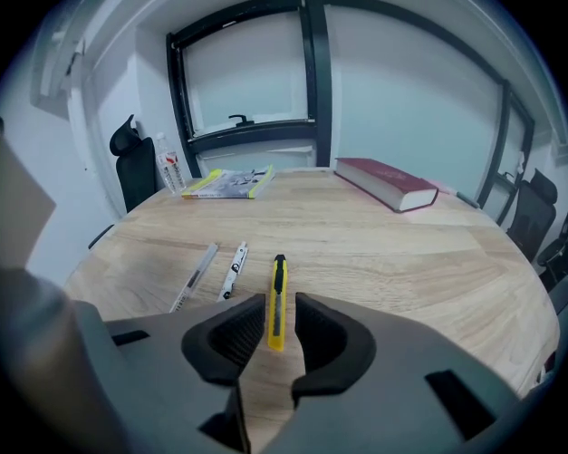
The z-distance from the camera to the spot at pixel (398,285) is 5 inches.
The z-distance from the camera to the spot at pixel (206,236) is 9 inches.
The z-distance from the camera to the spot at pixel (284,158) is 33 inches.
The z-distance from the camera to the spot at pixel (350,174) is 14 inches.
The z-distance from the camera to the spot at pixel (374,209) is 10 inches.
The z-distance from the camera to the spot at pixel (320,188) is 14 inches.
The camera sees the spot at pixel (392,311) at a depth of 4 inches.
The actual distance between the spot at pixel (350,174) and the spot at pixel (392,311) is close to 14 inches.
